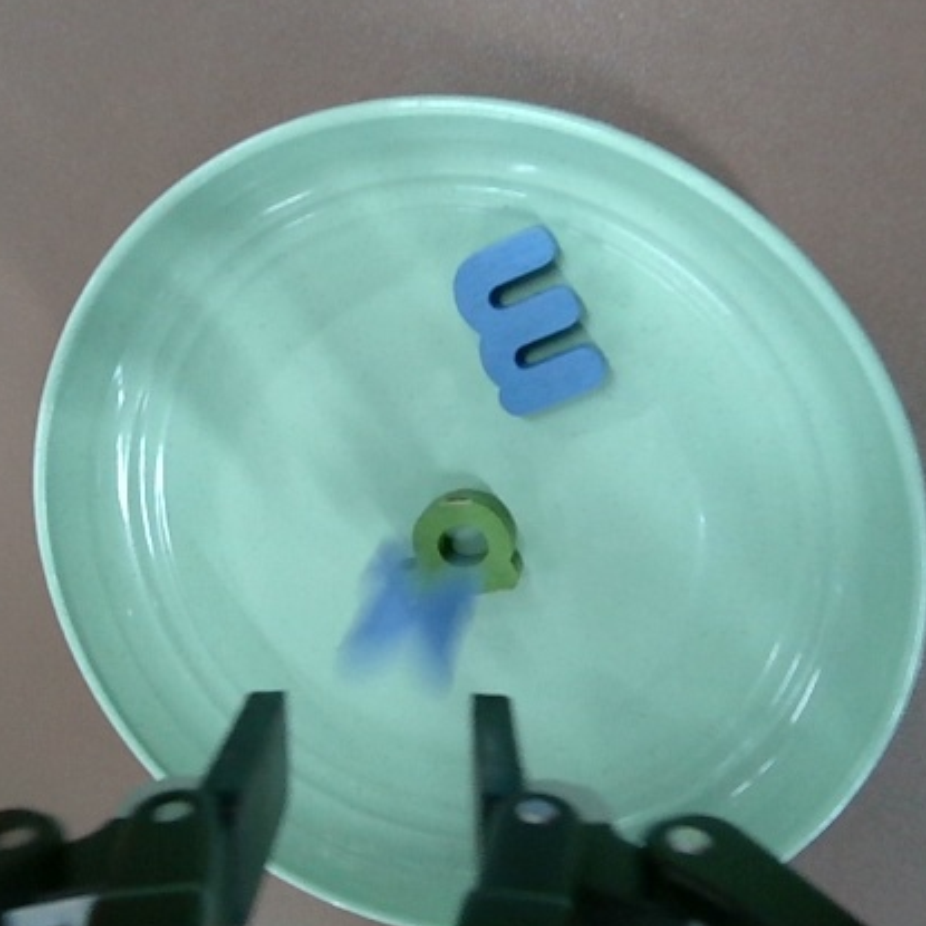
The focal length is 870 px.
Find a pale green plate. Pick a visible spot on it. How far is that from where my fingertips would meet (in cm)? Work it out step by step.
Where the fingertips would meet: pixel (374, 774), depth ≈ 16.4 cm
Pale green plate: pixel (190, 416), depth ≈ 21.6 cm
Ahead = object depth − fingertip depth = 21.6 − 16.4 = 5.2 cm
Right of the fingertips ≈ -4.9 cm
Down from the fingertips ≈ -7.0 cm
Distance = √(ahead² + right² + down²) = √(5.2² + (-4.9)² + (-7.0)²) = 10.0 cm
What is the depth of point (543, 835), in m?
0.112
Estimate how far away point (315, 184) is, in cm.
18.4
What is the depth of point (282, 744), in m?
0.155
